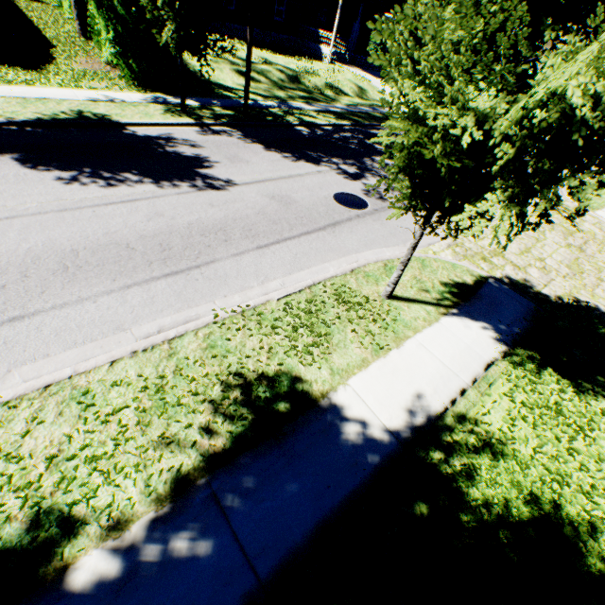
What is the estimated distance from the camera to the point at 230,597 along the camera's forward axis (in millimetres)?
2688

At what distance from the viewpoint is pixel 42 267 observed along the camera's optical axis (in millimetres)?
5012

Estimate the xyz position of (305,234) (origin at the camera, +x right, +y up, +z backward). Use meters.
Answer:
(0.08, 1.66, -7.41)

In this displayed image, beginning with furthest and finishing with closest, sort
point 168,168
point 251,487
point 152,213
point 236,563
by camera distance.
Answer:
point 168,168 → point 152,213 → point 251,487 → point 236,563

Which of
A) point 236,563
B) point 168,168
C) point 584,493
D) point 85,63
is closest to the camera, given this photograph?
point 236,563

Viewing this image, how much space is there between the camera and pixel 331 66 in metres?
25.1

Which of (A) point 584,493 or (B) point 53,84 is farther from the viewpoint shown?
(B) point 53,84

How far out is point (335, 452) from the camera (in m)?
3.77

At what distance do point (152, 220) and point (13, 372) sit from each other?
385 centimetres

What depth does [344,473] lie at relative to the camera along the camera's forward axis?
3619mm

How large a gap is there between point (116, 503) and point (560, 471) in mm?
5450

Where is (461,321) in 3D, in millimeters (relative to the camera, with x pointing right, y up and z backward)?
(3205, -390, -6086)

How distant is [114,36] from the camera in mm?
12023

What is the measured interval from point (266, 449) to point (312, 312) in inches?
95.8

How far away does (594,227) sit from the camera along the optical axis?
12.1 metres

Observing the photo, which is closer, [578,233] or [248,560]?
[248,560]

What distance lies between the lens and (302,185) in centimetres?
935

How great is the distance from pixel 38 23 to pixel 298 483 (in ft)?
75.8

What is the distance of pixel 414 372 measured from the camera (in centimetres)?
492

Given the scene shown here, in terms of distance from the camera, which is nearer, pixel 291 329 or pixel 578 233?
pixel 291 329

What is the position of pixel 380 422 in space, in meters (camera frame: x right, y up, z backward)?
(1.08, -1.65, -4.18)

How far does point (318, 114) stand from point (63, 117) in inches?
440

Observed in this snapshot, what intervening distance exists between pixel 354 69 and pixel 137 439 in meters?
34.1
